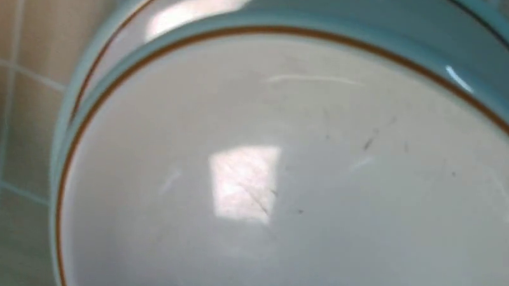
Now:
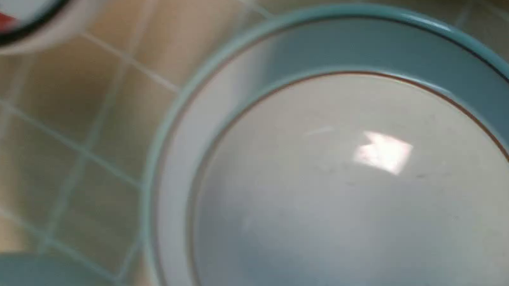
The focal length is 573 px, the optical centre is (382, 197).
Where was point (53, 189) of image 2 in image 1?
out of view
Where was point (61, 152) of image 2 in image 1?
out of view
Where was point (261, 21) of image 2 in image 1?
out of view
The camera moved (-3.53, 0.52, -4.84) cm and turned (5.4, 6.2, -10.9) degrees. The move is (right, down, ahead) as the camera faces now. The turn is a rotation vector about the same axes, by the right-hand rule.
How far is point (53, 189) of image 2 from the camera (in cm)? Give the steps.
In image 1: out of view, so can't triangulate
Depth ≈ 25.3 cm
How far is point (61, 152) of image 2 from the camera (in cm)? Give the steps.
In image 1: out of view, so can't triangulate
Depth ≈ 25.0 cm
